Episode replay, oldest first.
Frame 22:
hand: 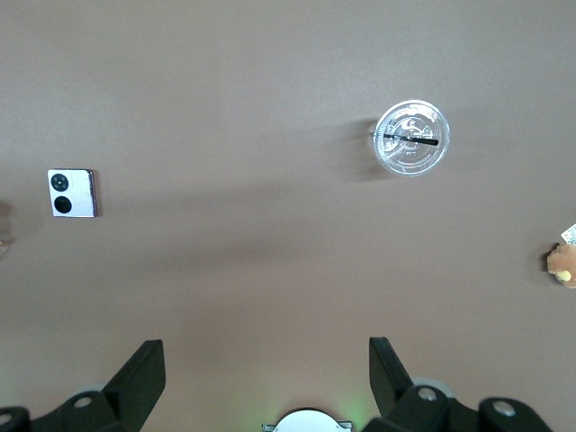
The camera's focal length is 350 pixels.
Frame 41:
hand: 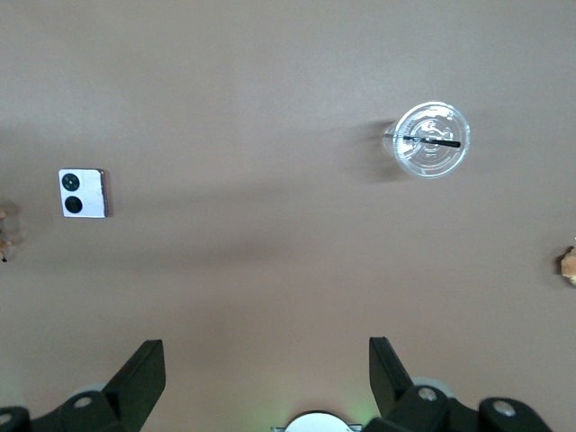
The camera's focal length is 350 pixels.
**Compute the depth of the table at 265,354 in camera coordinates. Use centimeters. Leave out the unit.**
68.1

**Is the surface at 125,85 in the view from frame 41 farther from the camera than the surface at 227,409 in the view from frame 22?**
No.

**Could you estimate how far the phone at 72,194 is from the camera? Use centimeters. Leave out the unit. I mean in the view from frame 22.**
61.2

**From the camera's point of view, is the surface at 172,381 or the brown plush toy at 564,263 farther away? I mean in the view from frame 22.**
surface at 172,381

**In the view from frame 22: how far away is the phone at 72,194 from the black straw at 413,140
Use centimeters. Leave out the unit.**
57.2

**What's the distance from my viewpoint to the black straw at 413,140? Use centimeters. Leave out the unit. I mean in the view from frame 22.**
44.4

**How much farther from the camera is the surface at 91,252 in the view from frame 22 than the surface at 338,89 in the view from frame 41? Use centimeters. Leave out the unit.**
8.8

